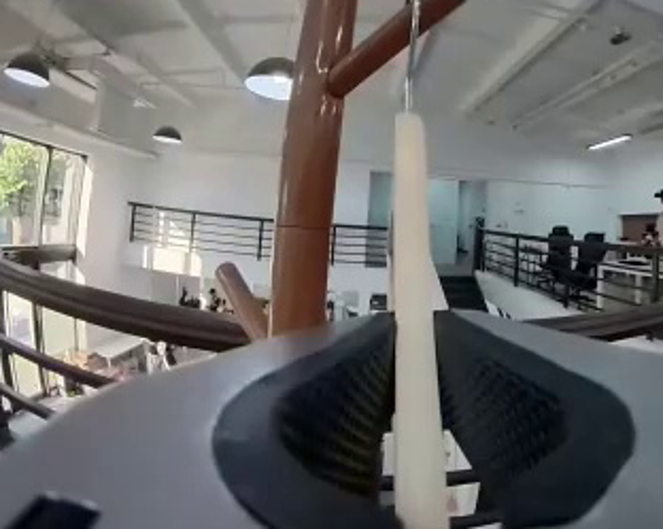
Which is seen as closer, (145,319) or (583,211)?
(145,319)

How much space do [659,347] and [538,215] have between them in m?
3.893

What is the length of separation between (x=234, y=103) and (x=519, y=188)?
5.628 m

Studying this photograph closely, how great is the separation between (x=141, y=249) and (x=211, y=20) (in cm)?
464.3

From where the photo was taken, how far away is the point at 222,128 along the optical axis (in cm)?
542.7

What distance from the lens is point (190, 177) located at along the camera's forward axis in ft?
19.312

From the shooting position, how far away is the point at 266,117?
17.403 ft

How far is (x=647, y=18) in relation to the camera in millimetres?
1548

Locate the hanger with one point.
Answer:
(409, 256)

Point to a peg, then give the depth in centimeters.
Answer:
(400, 30), 12.5 centimeters

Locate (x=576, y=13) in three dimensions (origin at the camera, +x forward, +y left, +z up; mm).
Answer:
(1844, -2352, 2318)

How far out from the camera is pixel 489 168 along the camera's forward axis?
530.9 centimetres

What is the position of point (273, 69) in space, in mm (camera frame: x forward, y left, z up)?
(2045, 484, 1364)

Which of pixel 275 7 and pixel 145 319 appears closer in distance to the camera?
pixel 145 319

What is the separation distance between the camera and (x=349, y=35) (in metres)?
0.157

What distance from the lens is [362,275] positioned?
6.054 metres

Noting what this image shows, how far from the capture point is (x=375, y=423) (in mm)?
108

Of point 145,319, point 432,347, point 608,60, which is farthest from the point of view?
point 608,60

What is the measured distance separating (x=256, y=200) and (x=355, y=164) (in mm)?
1962
